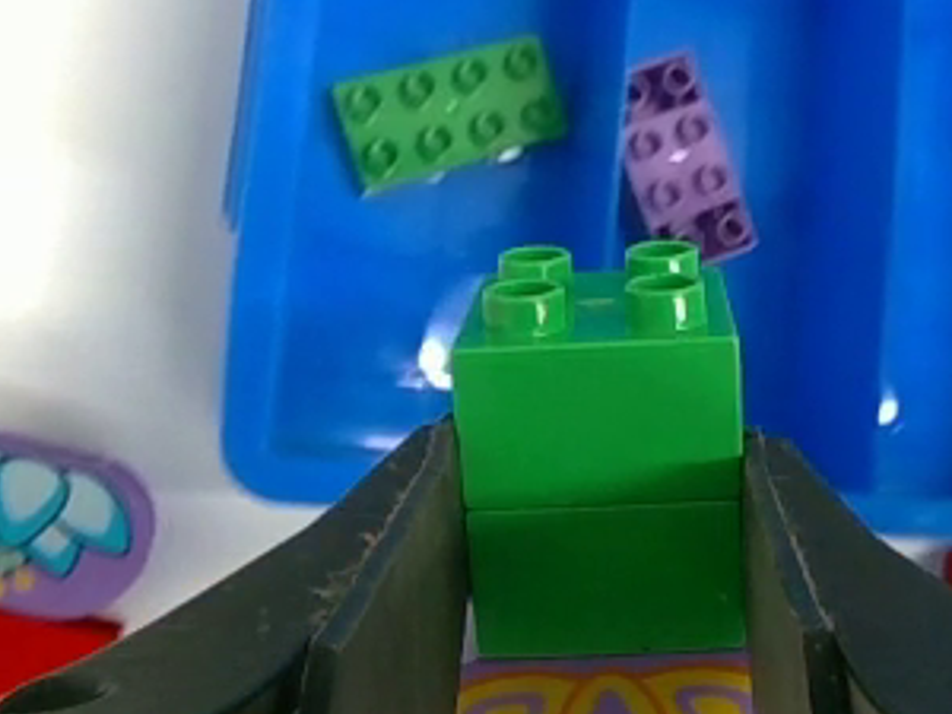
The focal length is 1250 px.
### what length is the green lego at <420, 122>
about 62 mm

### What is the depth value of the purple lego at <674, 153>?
about 371 mm

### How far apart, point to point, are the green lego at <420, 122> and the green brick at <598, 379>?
about 237 mm

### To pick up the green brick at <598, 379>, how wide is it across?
about 31 mm

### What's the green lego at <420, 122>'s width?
about 31 mm

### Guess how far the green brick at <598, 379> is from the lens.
about 136 mm

